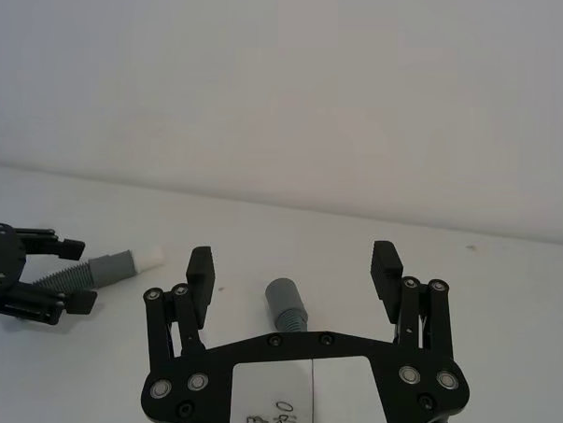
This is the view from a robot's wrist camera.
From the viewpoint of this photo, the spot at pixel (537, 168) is 35.3 cm away.
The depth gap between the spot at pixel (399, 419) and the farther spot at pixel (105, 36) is 29.3 cm.
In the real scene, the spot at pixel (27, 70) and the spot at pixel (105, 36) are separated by 12.3 cm, point to point.
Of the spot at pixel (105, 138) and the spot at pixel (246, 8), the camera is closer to the spot at pixel (246, 8).
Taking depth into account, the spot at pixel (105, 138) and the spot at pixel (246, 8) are 24.3 cm apart.
